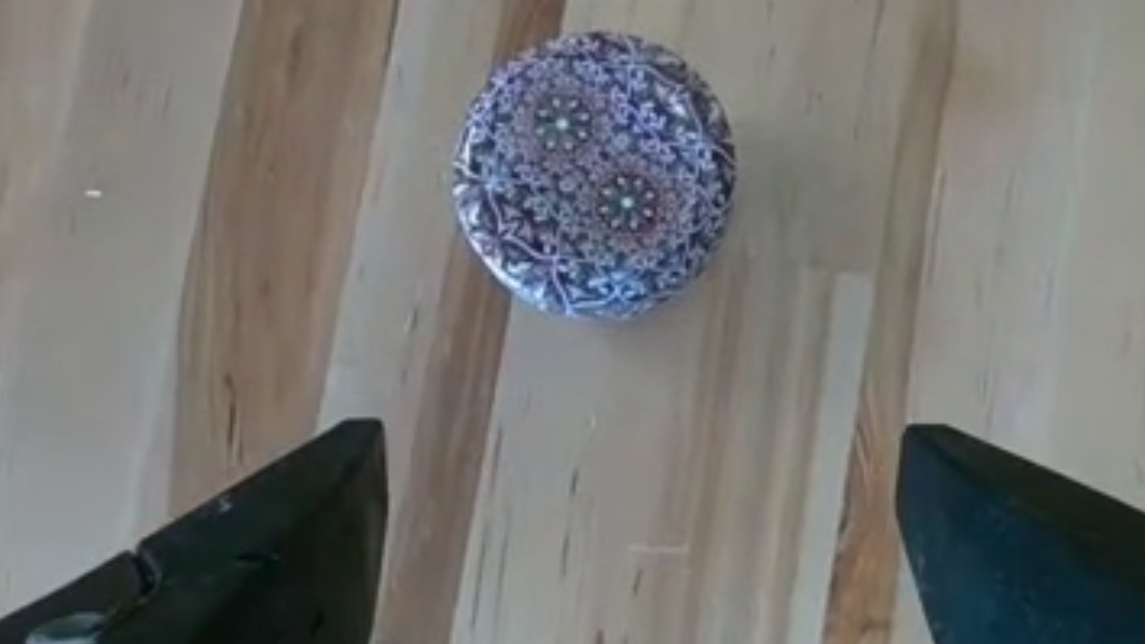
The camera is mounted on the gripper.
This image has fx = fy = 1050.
sensor-to-squat pink patterned holder distance: 22.7 centimeters
the squat pink patterned holder physical width: 6.1 centimeters
